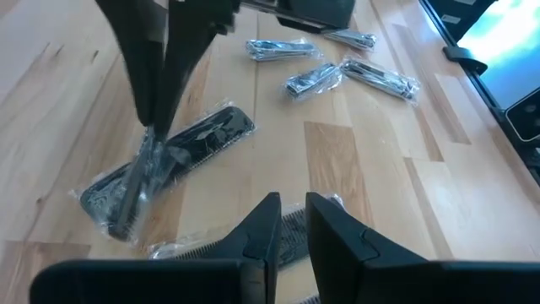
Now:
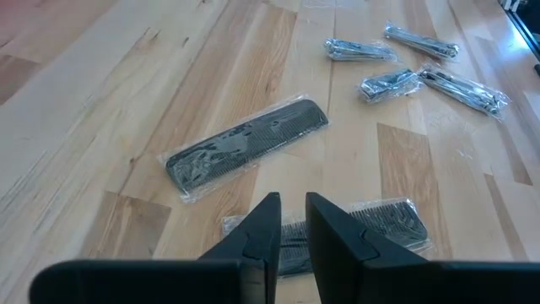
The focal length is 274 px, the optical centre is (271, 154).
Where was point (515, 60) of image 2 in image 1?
[427, 44]
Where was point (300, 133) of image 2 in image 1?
[227, 143]
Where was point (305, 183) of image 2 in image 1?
[233, 194]
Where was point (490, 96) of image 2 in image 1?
[405, 83]
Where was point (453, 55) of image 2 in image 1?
[371, 45]
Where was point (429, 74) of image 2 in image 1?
[351, 66]
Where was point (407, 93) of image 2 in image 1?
[331, 87]
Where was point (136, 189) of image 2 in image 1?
[46, 232]
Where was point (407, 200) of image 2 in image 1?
[335, 195]
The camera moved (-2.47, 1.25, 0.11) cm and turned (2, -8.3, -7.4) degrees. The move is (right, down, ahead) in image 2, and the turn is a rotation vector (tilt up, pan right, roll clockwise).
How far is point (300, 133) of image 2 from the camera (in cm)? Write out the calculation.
Same point in image 1: (227, 143)
Lens distortion: small
Without the rotation = (227, 143) rotated by (-2, 8.3, 7.4) degrees = (268, 150)
Shift in x = 268 − 300 = -32 px
Pixels from centre = 268 − 271 = -3 px
Depth = (focal length × move right − pixels from centre × move ahead) ÷ shift = (274 × (-2.47) − (-3) × 0.11) ÷ (-32) = (-676.78 − (-0.33)) ÷ (-32) = -676.45 ÷ (-32) = 21.1 cm
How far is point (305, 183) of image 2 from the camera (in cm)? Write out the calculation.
Same point in image 1: (233, 194)
Lens distortion: small
Without the rotation = (233, 194) rotated by (-2, 8.3, 7.4) degrees = (267, 201)
Shift in x = 267 − 305 = -38 px
Pixels from centre = 267 − 271 = -4 px
Depth = (focal length × move right − pixels from centre × move ahead) ÷ shift = (274 × (-2.47) − (-4) × 0.11) ÷ (-38) = (-676.78 − (-0.44)) ÷ (-38) = -676.34 ÷ (-38) = 17.8 cm
